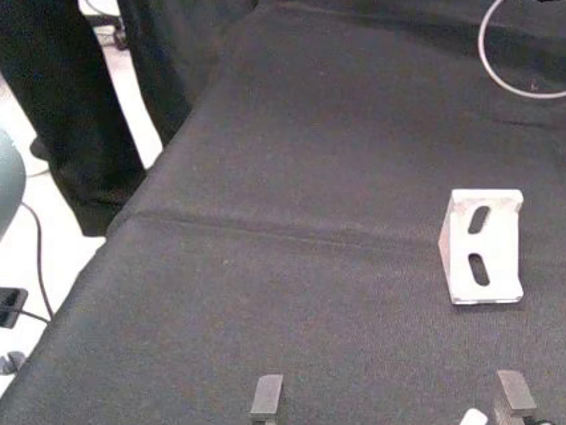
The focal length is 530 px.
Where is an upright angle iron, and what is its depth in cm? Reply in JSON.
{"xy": [484, 247], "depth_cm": 27.1}
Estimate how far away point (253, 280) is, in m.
0.259
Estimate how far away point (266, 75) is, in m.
0.387
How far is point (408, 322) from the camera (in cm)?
25.0
